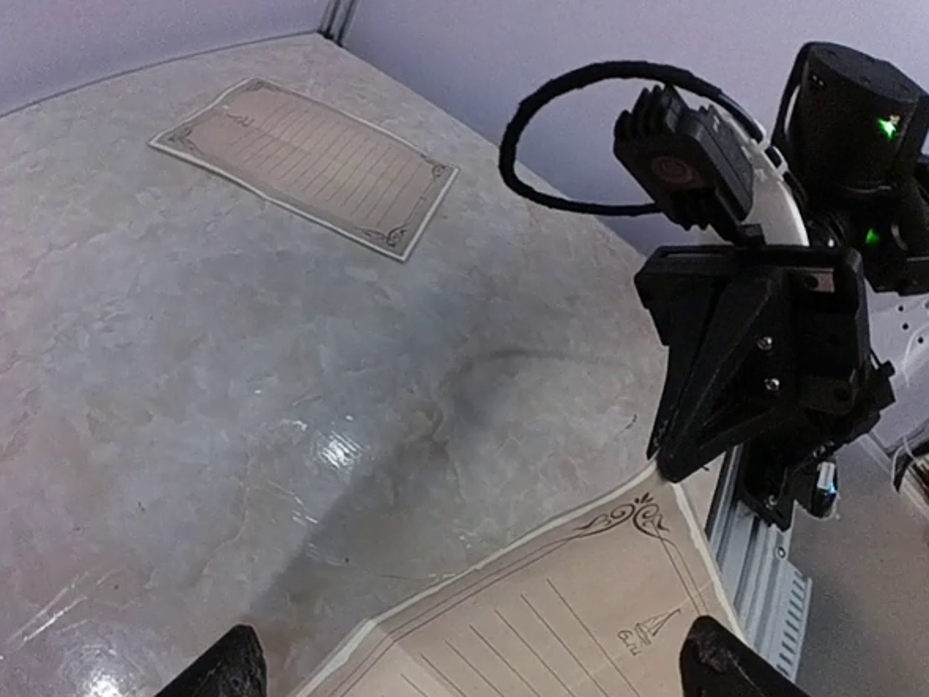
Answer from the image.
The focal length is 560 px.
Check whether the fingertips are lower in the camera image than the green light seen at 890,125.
yes

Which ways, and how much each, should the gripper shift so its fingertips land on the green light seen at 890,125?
183 millimetres to the right, then 109 millimetres up, then 142 millimetres forward

